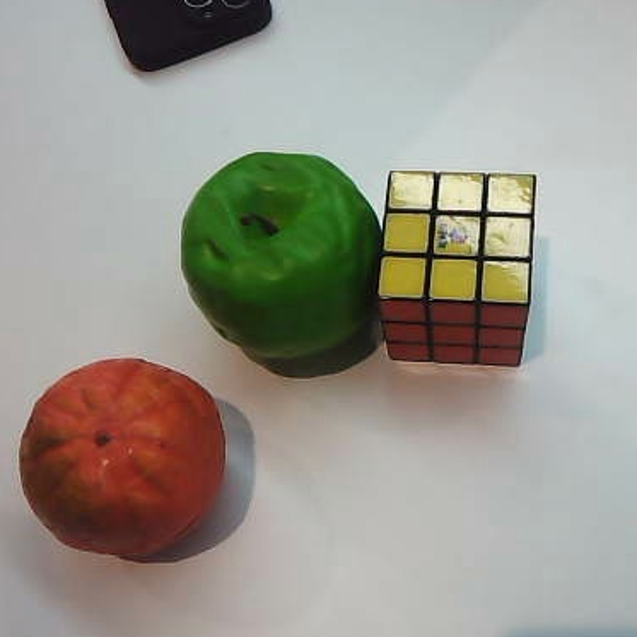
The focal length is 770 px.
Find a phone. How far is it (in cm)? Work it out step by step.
Pixel: (164, 28)
Edge pixels: (116, 32), (257, 32)
Size in pixels = 257 - 116 = 141 px
Actual size ~ 7.3 cm
Distance from the camera = focal length * actual size / size in pixels = 770 * 7.3 / 141 = 39.9 cm
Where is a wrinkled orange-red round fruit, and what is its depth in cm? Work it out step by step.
Pixel: (123, 438)
Edge pixels: (122, 359), (122, 555)
Size in pixels = 555 - 359 = 196 px
Actual size ~ 7.1 cm
Distance from the camera = focal length * actual size / size in pixels = 770 * 7.1 / 196 = 27.9 cm
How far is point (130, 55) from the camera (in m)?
0.401
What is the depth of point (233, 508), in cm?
32.3
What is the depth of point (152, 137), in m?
0.391
